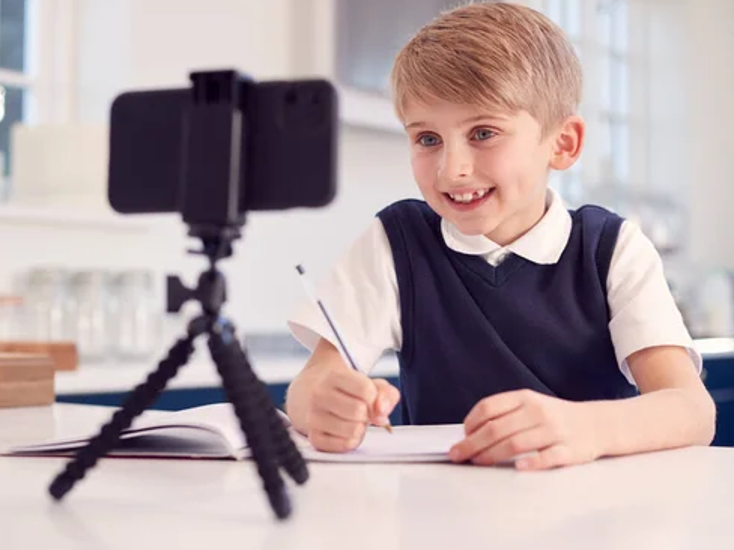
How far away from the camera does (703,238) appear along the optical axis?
554 centimetres

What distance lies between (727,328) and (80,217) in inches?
121

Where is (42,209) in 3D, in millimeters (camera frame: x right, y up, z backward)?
(-754, 152, -2690)

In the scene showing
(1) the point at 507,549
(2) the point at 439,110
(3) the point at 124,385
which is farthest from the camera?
(3) the point at 124,385

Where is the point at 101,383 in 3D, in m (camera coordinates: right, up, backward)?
(-0.53, -0.22, -2.29)

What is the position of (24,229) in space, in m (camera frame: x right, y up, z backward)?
(-0.80, 0.11, -2.69)

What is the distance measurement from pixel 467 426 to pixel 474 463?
0.03 metres

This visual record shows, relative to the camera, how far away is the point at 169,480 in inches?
31.1

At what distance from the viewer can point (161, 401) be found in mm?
2485

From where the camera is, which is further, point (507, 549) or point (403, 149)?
point (403, 149)

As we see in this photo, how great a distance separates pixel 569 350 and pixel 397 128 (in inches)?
93.8

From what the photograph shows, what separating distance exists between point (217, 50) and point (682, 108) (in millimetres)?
2958

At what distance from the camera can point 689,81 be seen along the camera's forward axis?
5.46 m

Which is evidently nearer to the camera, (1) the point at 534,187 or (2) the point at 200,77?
(2) the point at 200,77

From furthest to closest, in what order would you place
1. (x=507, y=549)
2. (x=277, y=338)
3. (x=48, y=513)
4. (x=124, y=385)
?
(x=277, y=338), (x=124, y=385), (x=48, y=513), (x=507, y=549)

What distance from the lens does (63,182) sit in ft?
9.09

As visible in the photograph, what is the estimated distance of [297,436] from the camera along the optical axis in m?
1.11

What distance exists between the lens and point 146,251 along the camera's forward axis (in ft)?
9.76

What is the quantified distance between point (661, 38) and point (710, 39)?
0.29m

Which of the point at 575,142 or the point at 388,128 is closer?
the point at 575,142

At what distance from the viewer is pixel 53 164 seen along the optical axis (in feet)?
9.04

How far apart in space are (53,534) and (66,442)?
309 mm

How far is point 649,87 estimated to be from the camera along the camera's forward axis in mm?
5462
